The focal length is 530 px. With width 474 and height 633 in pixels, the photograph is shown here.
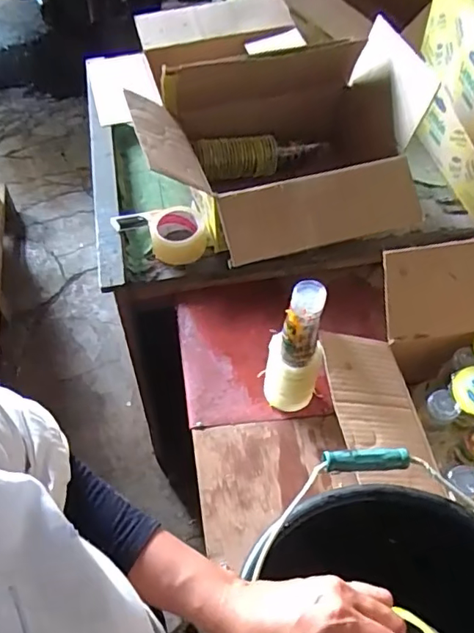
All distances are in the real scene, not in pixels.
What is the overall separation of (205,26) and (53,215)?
1.09 meters

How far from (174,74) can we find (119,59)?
296 mm

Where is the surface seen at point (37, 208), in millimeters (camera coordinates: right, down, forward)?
(-792, -421, 2073)

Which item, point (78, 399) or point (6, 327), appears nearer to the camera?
point (78, 399)

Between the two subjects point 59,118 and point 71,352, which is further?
point 59,118

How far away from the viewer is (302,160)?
1064 mm

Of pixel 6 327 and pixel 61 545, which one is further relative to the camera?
pixel 6 327

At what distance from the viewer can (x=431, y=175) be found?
1113mm

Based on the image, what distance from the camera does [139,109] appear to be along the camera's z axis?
0.87 metres

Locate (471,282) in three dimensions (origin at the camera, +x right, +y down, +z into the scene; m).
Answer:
(0.314, -0.043, 0.742)

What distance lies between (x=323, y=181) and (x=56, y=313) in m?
1.15

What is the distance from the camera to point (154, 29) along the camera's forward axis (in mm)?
1134

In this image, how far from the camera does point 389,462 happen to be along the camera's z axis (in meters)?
0.48

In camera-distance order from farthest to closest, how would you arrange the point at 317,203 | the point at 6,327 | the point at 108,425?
the point at 6,327
the point at 108,425
the point at 317,203

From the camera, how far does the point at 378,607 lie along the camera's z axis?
34.8 cm

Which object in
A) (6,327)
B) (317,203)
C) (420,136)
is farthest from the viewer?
(6,327)

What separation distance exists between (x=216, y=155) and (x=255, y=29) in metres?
0.36

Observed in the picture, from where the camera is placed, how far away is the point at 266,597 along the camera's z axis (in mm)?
353

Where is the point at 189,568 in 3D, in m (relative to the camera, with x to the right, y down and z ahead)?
(-0.034, 0.184, 0.367)

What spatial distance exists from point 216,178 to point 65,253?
1.08 metres

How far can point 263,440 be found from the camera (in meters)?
0.77

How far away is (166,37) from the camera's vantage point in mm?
1176

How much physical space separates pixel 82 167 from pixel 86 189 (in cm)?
8.2
